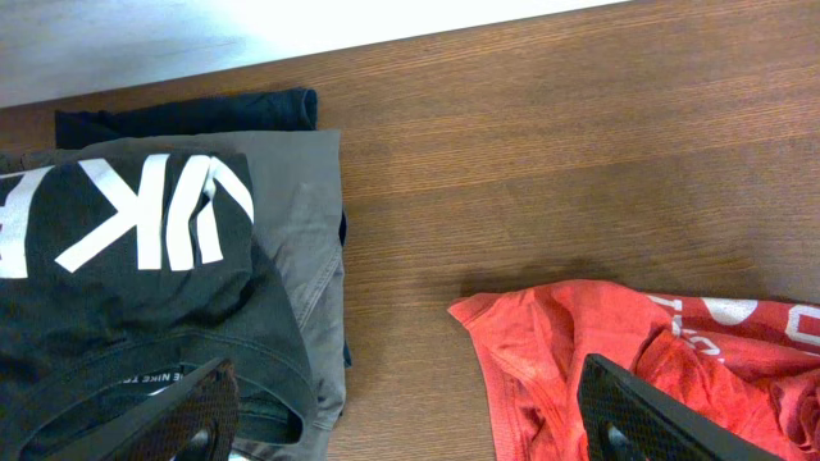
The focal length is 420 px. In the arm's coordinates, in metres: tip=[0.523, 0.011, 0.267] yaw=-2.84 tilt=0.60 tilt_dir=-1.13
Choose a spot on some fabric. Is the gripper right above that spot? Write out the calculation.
Fabric: at (724, 351)
Going straight down, the gripper lands at: (439, 311)
Error right in the picture: about 0.223 m
Error up in the picture: about -0.027 m
Picture right, in the arm's axes = (cos(yaw), sin(yaw)) = (cos(-2.84), sin(-2.84)) = (-0.955, -0.297)
Picture up, in the arm's axes = (-sin(yaw), cos(yaw)) = (0.297, -0.955)
Move = error right * picture right + error up * picture up = 0.223 * (-0.955, -0.297) + (-0.027) * (0.297, -0.955) = (-0.221, -0.040) m
New position = tip + move = (0.523, 0.011) + (-0.221, -0.040) = (0.302, -0.029) m
Distance to move = sqrt((-0.221)^2 + (-0.040)^2) = 0.225 m
Lined up (within 0.02 m)? 0.225 >= 0.02, so no
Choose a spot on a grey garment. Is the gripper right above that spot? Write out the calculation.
Grey garment: at (291, 158)
Going straight down, the gripper lands at: (439, 311)
Error right in the picture: about -0.110 m
Error up in the picture: about 0.118 m
Picture right, in the arm's axes = (cos(yaw), sin(yaw)) = (cos(-2.84), sin(-2.84)) = (-0.955, -0.297)
Picture up, in the arm's axes = (-sin(yaw), cos(yaw)) = (0.297, -0.955)
Move = error right * picture right + error up * picture up = -0.110 * (-0.955, -0.297) + 0.118 * (0.297, -0.955) = (0.140, -0.080) m
New position = tip + move = (0.523, 0.011) + (0.140, -0.080) = (0.663, -0.069) m
Distance to move = sqrt(0.140^2 + (-0.080)^2) = 0.161 m
Lined up (within 0.02 m)? 0.161 >= 0.02, so no
